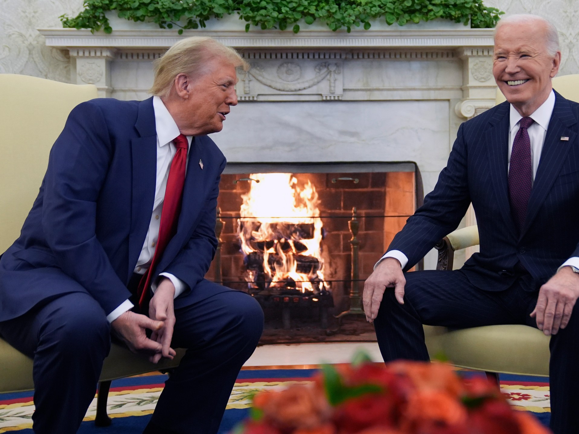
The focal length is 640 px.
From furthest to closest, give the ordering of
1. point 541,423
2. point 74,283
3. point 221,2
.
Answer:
point 221,2 > point 541,423 > point 74,283

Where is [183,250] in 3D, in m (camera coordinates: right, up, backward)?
(-0.30, -0.10, -1.83)

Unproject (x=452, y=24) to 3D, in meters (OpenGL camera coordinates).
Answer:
(0.85, 1.00, -3.27)

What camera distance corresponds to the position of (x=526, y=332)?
161cm

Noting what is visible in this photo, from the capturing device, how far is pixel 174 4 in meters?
3.17

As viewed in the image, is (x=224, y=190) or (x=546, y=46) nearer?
(x=546, y=46)

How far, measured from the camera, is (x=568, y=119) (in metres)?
1.81

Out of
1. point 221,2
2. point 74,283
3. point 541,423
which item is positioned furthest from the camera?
point 221,2

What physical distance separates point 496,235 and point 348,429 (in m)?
1.37

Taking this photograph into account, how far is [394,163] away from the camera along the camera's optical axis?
3461mm

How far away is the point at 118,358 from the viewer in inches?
63.2

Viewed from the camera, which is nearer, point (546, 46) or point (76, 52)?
point (546, 46)

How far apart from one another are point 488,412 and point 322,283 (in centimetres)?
292

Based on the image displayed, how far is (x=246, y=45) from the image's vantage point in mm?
3263

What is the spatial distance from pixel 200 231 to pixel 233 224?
5.06ft

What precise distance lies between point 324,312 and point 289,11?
159 cm

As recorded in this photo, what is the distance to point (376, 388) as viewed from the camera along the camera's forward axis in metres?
0.59

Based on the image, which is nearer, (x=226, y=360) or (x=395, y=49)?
(x=226, y=360)

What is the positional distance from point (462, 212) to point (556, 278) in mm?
538

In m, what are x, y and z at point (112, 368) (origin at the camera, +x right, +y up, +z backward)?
(-0.44, -0.38, -1.60)

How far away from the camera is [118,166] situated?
5.62ft

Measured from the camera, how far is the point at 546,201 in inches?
68.3

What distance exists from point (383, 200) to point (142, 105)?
1.93 meters
